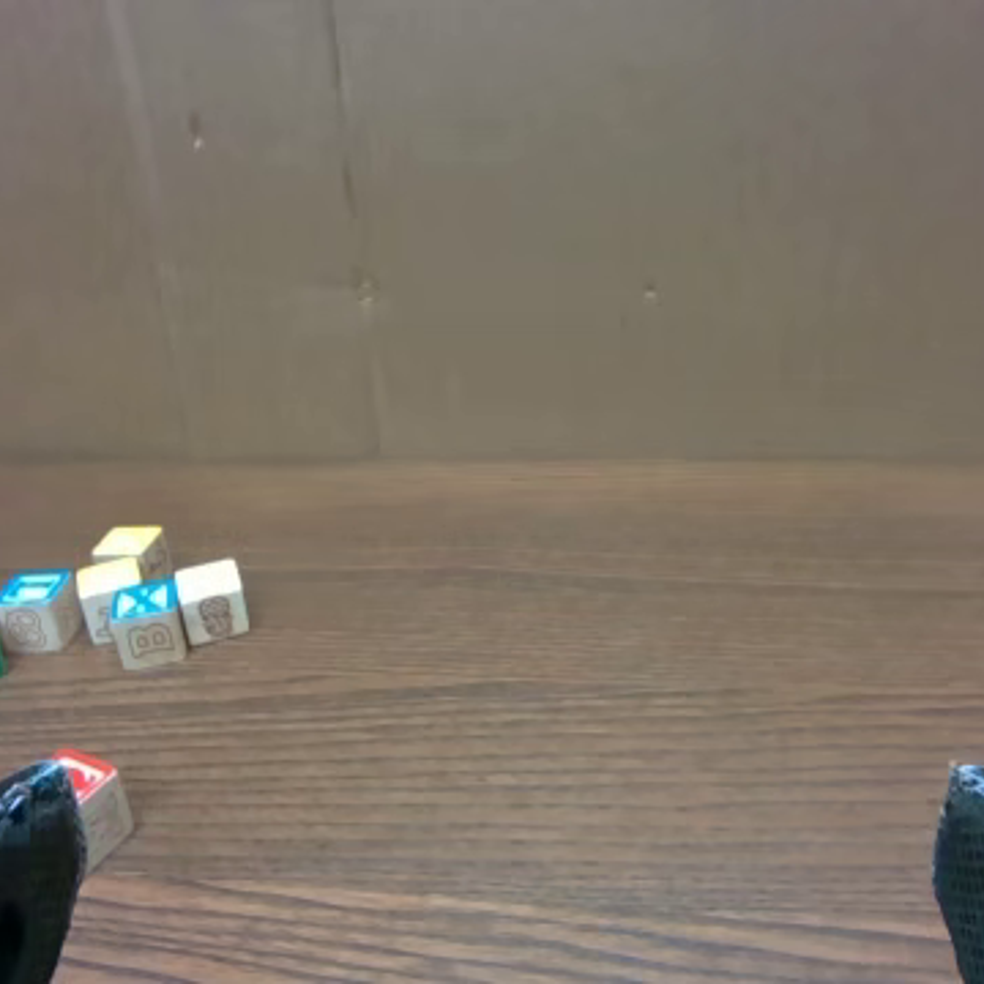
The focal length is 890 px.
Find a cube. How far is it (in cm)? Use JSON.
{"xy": [34, 605], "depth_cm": 43.7}
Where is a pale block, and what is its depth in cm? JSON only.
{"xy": [113, 575], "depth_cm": 45.6}
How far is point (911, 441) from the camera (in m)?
0.594
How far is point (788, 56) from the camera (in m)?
0.504
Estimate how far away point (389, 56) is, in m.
0.533
